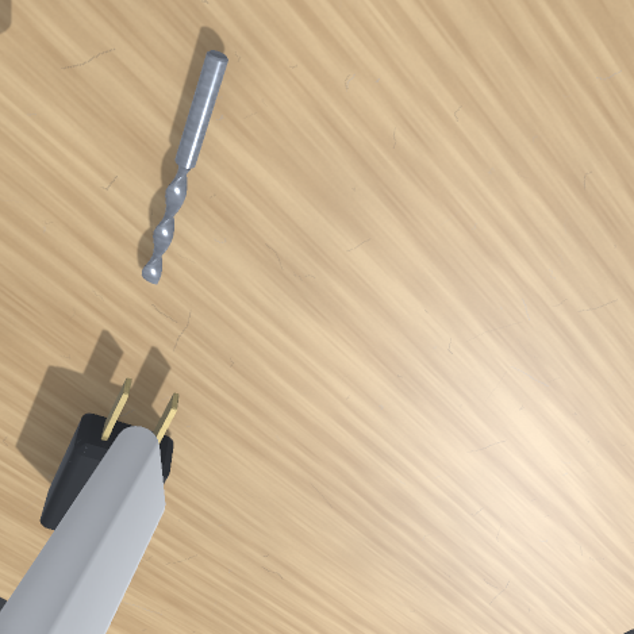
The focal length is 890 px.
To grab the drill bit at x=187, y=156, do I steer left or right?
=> Left.
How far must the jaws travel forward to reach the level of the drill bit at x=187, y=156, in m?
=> 0.041 m.
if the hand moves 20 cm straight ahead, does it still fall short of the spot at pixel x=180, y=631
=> No.
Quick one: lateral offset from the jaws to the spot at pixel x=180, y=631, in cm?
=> Left 7.5 cm.
